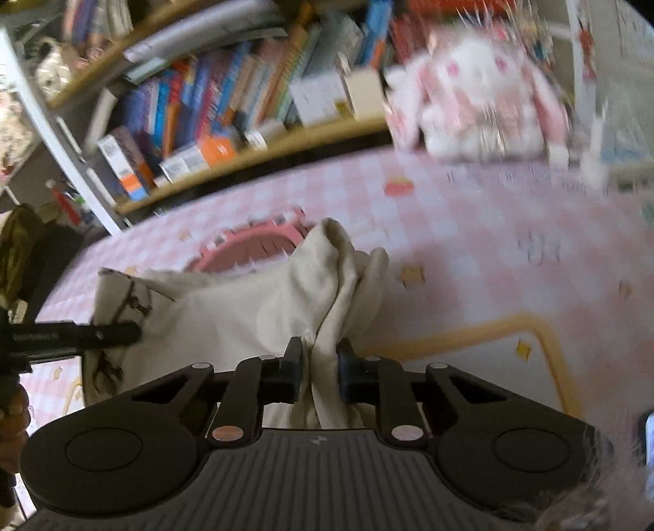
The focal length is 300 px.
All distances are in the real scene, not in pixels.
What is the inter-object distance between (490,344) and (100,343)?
0.261m

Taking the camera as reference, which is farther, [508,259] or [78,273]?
[78,273]

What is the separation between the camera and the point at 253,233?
34.6 centimetres

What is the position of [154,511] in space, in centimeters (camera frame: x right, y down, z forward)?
(-2.6, 3.8, 3.2)

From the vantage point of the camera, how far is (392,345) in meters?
0.201

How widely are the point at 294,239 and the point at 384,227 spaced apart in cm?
9.4

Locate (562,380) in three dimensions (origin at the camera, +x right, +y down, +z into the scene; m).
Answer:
(0.156, 0.068, 0.138)

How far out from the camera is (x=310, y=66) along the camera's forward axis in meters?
0.399

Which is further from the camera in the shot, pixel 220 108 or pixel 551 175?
pixel 220 108

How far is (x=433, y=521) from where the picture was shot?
0.033m

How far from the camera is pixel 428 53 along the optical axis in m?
0.274

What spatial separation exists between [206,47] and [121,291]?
41.7 centimetres

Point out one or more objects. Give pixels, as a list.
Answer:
- phone (648, 437)

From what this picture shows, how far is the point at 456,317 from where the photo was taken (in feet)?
0.650

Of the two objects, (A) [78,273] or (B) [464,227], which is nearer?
(B) [464,227]

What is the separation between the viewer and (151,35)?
10.51 inches

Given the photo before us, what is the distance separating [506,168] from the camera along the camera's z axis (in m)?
0.282

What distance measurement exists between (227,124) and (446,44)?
0.368m
